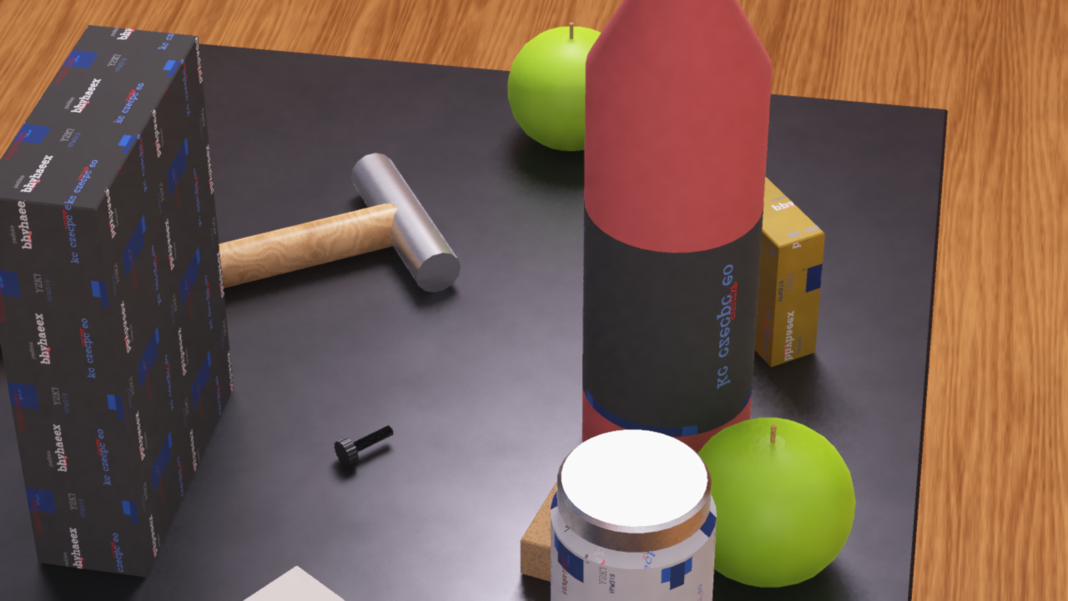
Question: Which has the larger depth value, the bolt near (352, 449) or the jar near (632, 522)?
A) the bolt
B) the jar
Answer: A

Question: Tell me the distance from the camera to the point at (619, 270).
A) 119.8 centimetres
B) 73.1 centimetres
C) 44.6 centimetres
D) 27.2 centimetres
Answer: A

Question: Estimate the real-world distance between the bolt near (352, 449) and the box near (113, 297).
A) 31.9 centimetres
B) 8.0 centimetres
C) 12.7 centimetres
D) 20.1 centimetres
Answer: D

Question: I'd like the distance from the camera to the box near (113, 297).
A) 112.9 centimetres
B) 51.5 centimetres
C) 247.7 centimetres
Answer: A

